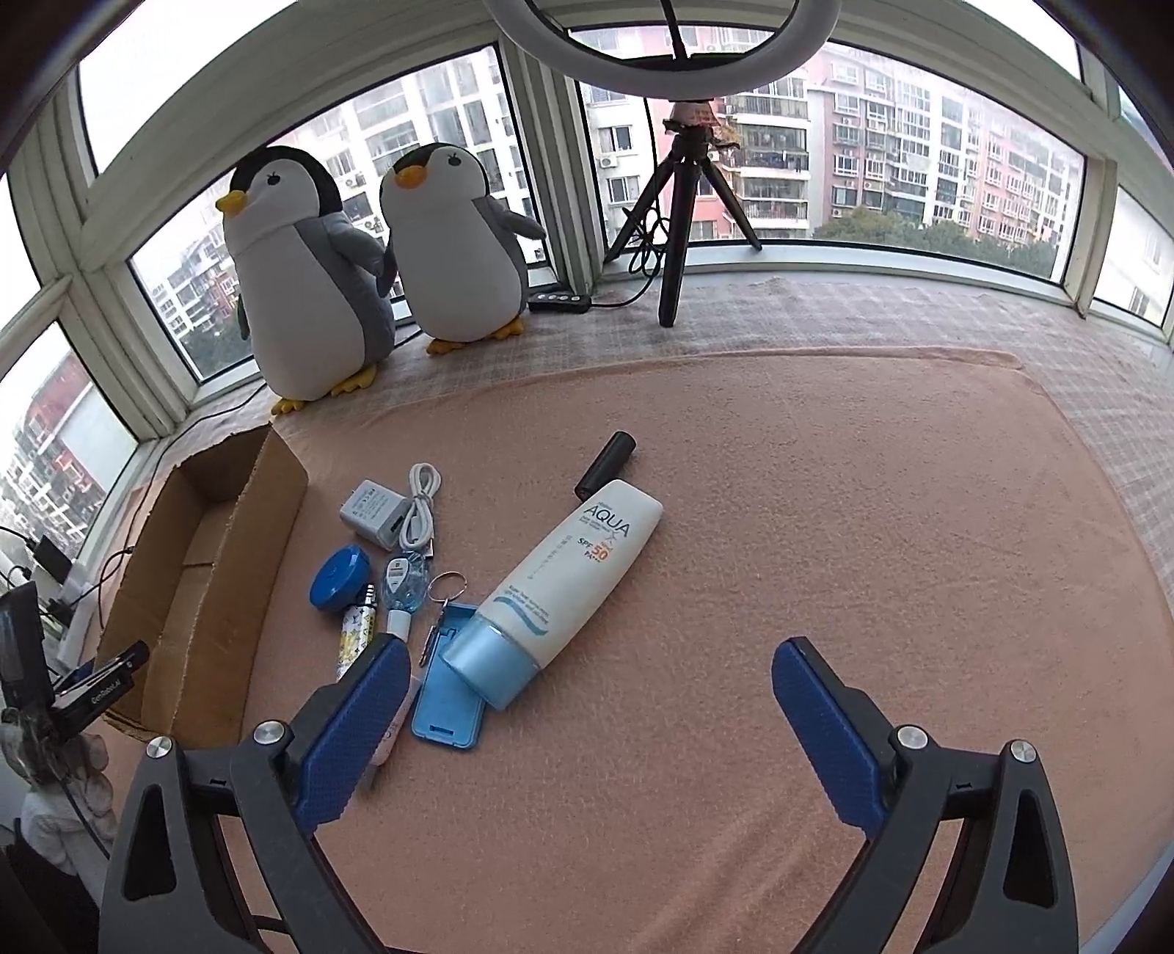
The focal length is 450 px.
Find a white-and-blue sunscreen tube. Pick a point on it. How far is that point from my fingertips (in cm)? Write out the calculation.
Where the fingertips would meet: pixel (593, 635), depth: about 12.9 cm
White-and-blue sunscreen tube: pixel (569, 574), depth: about 22.1 cm
Ahead = object depth - fingertip depth = 22.1 - 12.9 = 9.2 cm
Right of the fingertips: about -1.1 cm
Down from the fingertips: about -0.5 cm
Straight-line distance = sqrt(ahead^2 + right^2 + down^2) = sqrt(9.2^2 + (-1.1)^2 + (-0.5)^2) = 9.3 cm
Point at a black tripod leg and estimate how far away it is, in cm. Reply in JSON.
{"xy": [662, 173], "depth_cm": 34.3}
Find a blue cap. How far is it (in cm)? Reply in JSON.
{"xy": [495, 667], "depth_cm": 19.3}
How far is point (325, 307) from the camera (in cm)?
36.6
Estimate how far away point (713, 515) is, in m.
0.261
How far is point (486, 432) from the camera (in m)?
0.339
